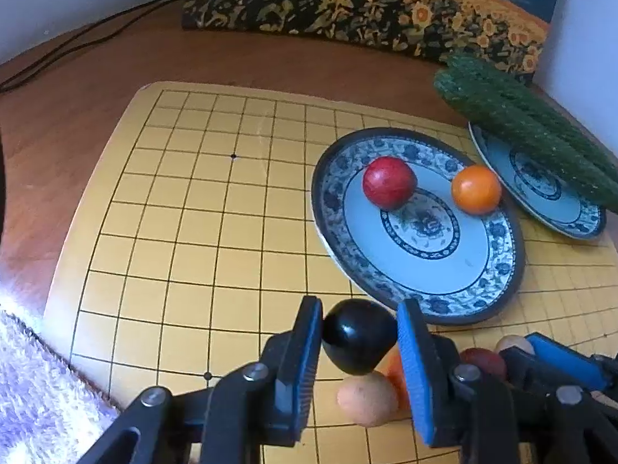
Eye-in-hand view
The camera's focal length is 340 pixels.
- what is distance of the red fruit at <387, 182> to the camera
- 19.7 centimetres
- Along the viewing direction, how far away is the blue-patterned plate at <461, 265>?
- 20.6 centimetres
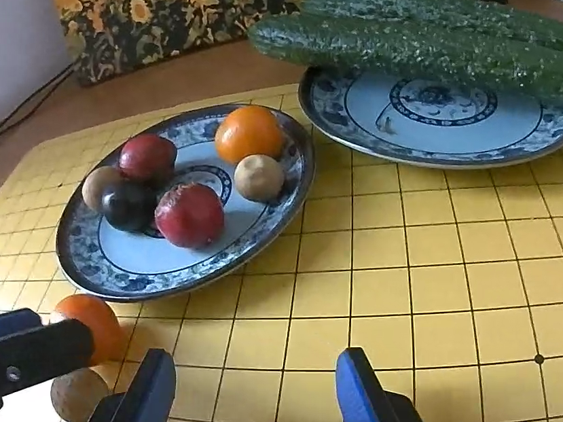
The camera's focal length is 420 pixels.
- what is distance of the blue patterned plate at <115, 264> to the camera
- 20.8 centimetres
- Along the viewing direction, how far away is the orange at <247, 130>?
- 20.6 centimetres
